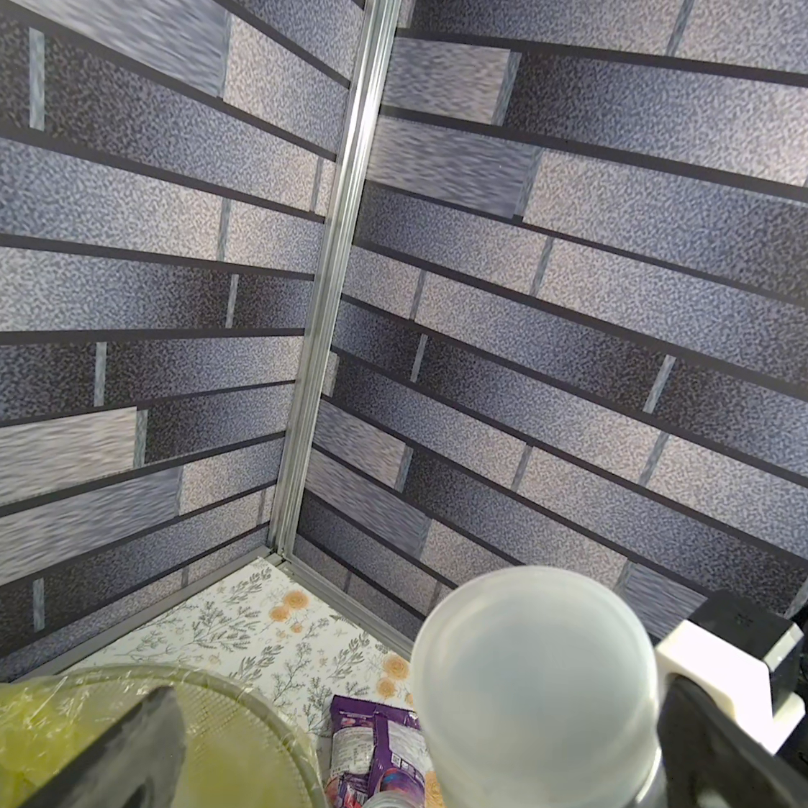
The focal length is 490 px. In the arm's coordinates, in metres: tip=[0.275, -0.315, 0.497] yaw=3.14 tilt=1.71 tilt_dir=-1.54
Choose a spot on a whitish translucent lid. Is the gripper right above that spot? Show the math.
Whitish translucent lid: pixel (534, 663)
Going straight down, the gripper lands at: (407, 730)
Gap right in the picture ≈ 0.024 m
Gap up in the picture ≈ 0.008 m
Picture right, in the arm's axes = (cos(yaw), sin(yaw)) = (cos(3.14), sin(3.14)) = (-1.000, 0.002)
Picture up, in the arm's axes = (-sin(yaw), cos(yaw)) = (-0.002, -1.000)
Move = gap right * picture right + gap up * picture up = 0.024 * (-1.000, 0.002) + 0.008 * (-0.002, -1.000) = (-0.024, -0.008) m
New position = tip + move = (0.275, -0.315) + (-0.024, -0.008) = (0.251, -0.323) m
Length of the move = sqrt((-0.024)^2 + (-0.008)^2) = 0.025 m
Lined up (within 0.02 m)? 0.025 >= 0.02, so no
